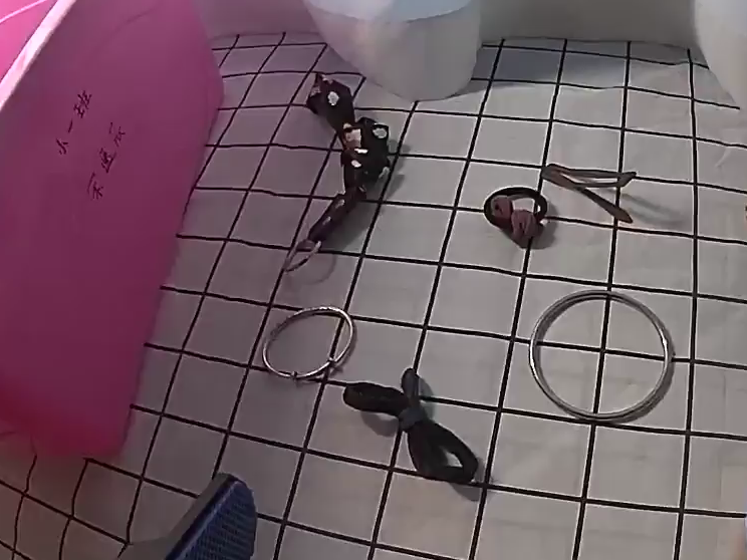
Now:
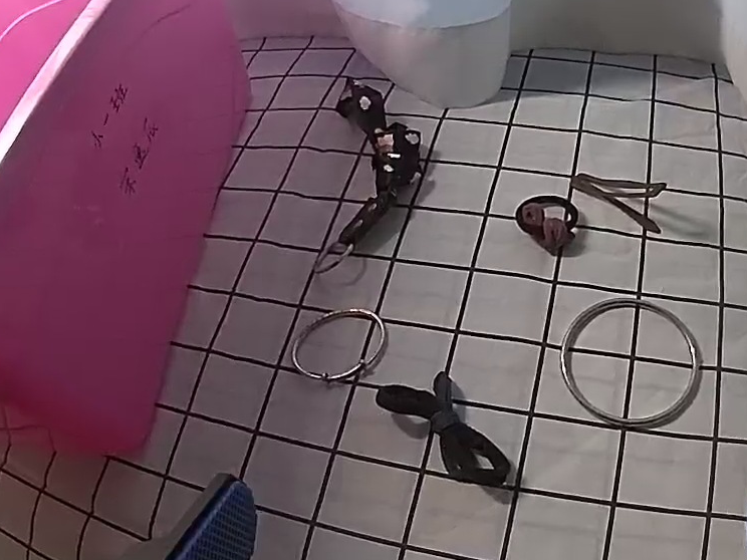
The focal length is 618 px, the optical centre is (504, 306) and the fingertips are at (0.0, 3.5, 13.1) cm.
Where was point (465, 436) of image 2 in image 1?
[433, 433]
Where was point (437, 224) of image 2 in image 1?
[405, 218]
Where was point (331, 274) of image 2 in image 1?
[301, 272]
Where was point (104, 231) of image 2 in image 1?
[74, 234]
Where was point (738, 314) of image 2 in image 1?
[712, 304]
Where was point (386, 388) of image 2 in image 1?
[353, 386]
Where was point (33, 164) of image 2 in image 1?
[0, 171]
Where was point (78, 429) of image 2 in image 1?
[58, 432]
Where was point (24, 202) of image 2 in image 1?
out of view
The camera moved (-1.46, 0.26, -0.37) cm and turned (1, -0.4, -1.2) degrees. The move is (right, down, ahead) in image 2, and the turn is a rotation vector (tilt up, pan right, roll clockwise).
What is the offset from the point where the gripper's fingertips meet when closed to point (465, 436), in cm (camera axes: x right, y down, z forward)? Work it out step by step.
Same point in image 1: (433, 433)
Lens distortion: small
Corrected for the turn = (433, 433) rotated by (-1, 0.4, 1.2) degrees = (434, 443)
Disparity in x = 434 - 465 = -31 px
Pixels from centre = 434 - 504 = -70 px
Depth = (focal length · move right - pixels from centre · move ahead) / disparity = (618 · (-1.46) - (-70) · (-0.37)) / (-31) = (-902.28 - 25.9) / (-31) = -928.18 / (-31) = 29.9 cm
Right of the camera = (x - centre x) · depth / focal length = (465 - 504) · 29.9 / 618 = -1.9 cm
Down from the camera = (y - centre y) · depth / focal length = (436 - 306) · 29.9 / 618 = 6.3 cm
Offset = (right, down, depth) - fingertips = (-1.9, 6.3, 29.9) - (0.0, 3.5, 13.1) = (-1.9, 2.8, 16.8) cm
If I closed now, would that point be between the fingertips? no
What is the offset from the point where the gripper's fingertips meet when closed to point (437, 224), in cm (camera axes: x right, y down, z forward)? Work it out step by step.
Same point in image 1: (405, 218)
Lens distortion: small
Corrected for the turn = (405, 218) rotated by (-1, 0.4, 1.2) degrees = (411, 227)
Disparity in x = 411 - 437 = -26 px
Pixels from centre = 411 - 504 = -93 px
Depth = (focal length · move right - pixels from centre · move ahead) / disparity = (618 · (-1.46) - (-93) · (-0.37)) / (-26) = (-902.28 - 34.41) / (-26) = -936.69 / (-26) = 36.0 cm
Right of the camera = (x - centre x) · depth / focal length = (437 - 504) · 36.0 / 618 = -3.9 cm
Down from the camera = (y - centre y) · depth / focal length = (224 - 306) · 36.0 / 618 = -4.8 cm
Offset = (right, down, depth) - fingertips = (-3.9, -4.8, 36.0) - (0.0, 3.5, 13.1) = (-3.9, -8.3, 22.9) cm
If I closed now, would that point be between the fingertips? no
